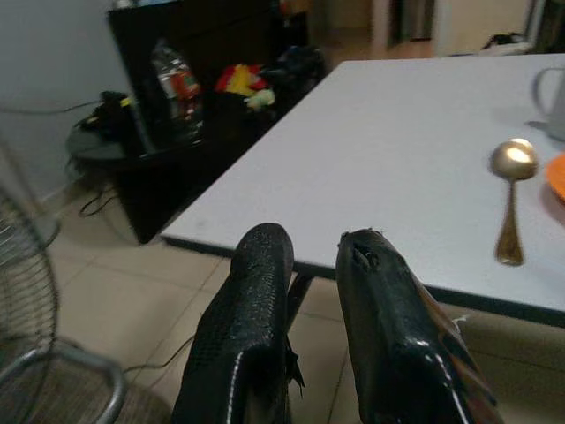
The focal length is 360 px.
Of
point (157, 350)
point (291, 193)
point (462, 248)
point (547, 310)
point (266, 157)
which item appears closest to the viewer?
point (547, 310)

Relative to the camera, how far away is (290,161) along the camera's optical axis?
0.469 m

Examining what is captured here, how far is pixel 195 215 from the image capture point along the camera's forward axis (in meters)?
0.393

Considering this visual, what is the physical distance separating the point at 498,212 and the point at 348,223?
0.453ft

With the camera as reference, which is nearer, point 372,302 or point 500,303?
point 372,302

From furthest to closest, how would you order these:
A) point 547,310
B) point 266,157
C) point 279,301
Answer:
point 266,157
point 547,310
point 279,301

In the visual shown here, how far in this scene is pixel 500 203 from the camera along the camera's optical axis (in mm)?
339

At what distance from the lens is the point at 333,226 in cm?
35.0

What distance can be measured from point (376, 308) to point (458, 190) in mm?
342

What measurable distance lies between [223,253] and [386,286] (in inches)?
11.54

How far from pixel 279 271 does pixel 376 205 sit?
307mm

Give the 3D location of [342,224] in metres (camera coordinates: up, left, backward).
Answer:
(-0.013, -0.056, -0.350)

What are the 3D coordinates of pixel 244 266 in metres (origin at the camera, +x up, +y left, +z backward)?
(-0.012, 0.008, -0.076)

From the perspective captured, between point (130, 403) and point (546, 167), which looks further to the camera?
point (130, 403)

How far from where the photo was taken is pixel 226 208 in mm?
400

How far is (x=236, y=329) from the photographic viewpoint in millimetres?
60

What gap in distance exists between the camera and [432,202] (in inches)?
14.07

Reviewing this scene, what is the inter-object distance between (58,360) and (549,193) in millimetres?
658

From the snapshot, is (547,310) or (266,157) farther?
(266,157)

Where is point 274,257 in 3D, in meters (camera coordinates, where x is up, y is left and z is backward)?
(-0.010, 0.002, -0.080)

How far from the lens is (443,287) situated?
0.897ft

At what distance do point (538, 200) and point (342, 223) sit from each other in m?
0.180

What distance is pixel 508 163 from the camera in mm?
359
